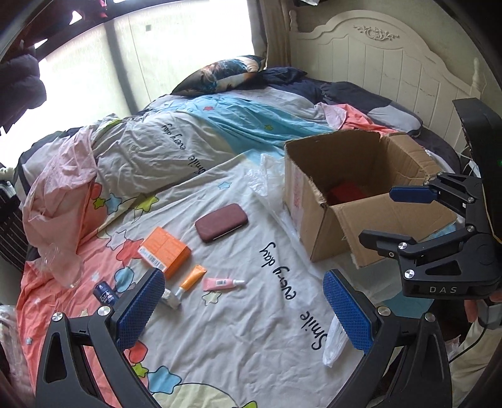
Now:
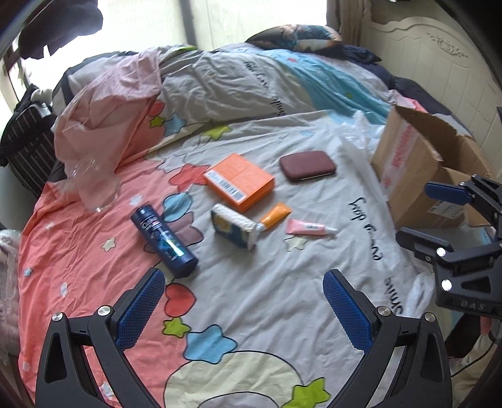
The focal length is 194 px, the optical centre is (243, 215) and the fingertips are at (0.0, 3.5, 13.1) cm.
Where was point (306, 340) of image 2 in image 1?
[231, 373]
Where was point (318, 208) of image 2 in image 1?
[229, 263]
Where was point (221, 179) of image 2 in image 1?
[148, 254]
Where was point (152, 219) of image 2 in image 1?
[107, 293]
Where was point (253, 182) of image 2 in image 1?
[171, 253]
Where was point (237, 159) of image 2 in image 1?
[160, 232]
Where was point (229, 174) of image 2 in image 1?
[154, 248]
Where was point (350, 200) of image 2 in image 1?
[261, 247]
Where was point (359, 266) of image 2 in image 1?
[269, 309]
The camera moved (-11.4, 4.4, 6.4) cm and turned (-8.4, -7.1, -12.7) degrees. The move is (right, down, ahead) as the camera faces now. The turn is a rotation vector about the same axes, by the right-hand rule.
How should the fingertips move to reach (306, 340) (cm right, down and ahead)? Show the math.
Same point in image 1: (231, 373)
Lens distortion: too large to triangulate
Estimated depth ~ 19.2 cm
Right of the camera ~ 7.6 cm
Down from the camera ~ 15.4 cm
From the fingertips = (right, down, depth) - fingertips = (7.6, 15.4, 19.2) - (0.0, 3.5, 13.1) = (7.6, 11.9, 6.1) cm
Between the fingers? no
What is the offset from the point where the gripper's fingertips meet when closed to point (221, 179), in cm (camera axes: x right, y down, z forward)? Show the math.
Same point in image 1: (148, 254)
Lens distortion: too large to triangulate
Estimated depth ~ 30.6 cm
Right of the camera ~ -3.6 cm
Down from the camera ~ -5.6 cm
From the fingertips = (right, down, depth) - fingertips = (-3.6, -5.6, 30.6) - (0.0, 3.5, 13.1) = (-3.6, -9.1, 17.5) cm
Between the fingers? no
